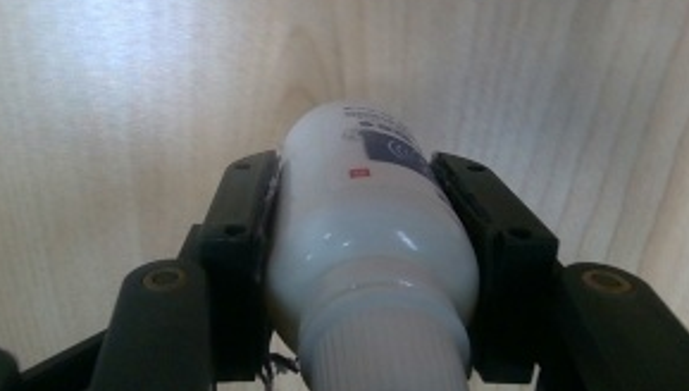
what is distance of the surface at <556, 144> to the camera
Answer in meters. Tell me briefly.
0.153 meters.

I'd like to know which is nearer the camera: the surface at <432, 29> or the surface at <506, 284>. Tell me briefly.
That's the surface at <506, 284>.

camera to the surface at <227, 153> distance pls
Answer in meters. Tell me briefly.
Estimated at 0.143 meters.

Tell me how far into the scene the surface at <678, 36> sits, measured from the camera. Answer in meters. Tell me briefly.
It's about 0.143 meters away.

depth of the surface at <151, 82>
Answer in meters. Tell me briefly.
I'd estimate 0.132 meters.

